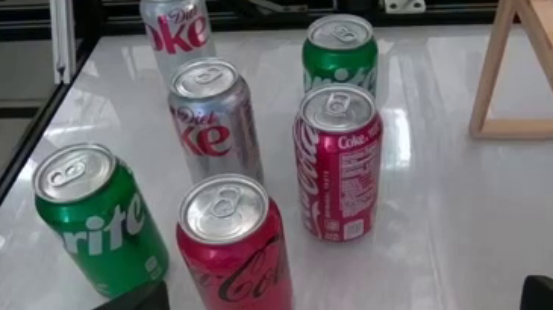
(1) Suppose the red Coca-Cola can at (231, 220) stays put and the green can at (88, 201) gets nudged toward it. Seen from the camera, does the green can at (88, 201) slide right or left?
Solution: right
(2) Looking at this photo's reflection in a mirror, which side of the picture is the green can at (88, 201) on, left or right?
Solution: right
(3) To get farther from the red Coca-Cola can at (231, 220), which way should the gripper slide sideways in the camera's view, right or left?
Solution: right
